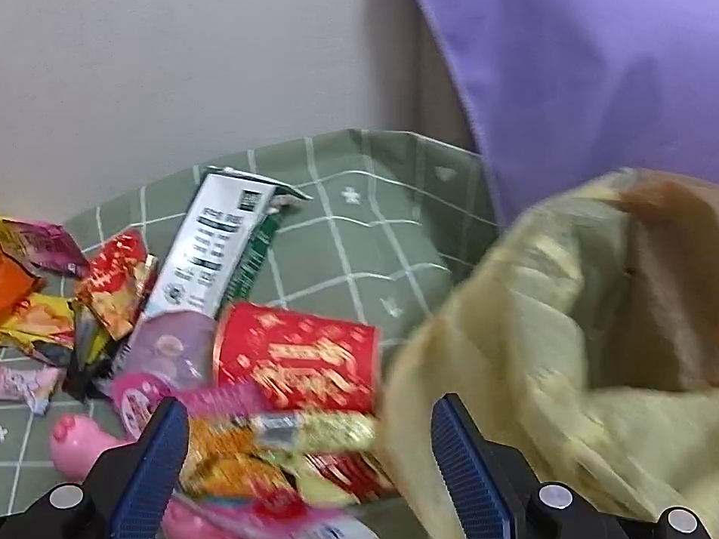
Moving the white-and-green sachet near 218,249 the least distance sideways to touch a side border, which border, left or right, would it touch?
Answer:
left
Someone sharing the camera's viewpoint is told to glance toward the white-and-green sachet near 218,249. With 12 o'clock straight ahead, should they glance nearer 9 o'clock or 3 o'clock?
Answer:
9 o'clock
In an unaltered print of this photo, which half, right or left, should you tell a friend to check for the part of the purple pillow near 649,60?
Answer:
right
